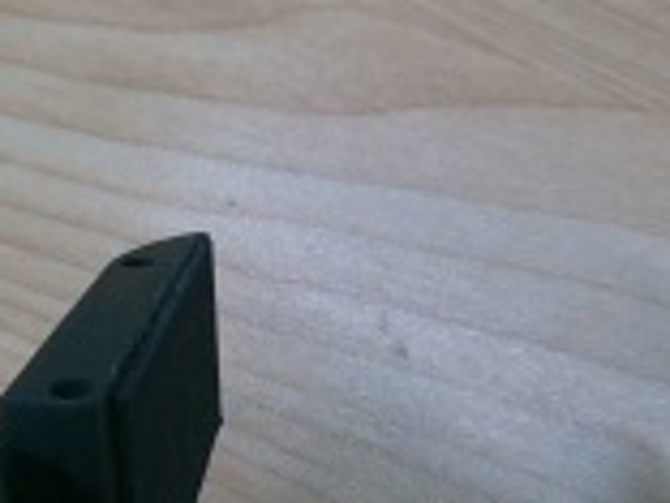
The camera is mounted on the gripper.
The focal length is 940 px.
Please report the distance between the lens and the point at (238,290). 136mm
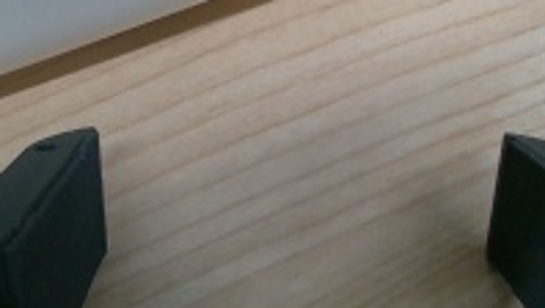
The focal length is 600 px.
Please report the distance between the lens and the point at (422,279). 106mm
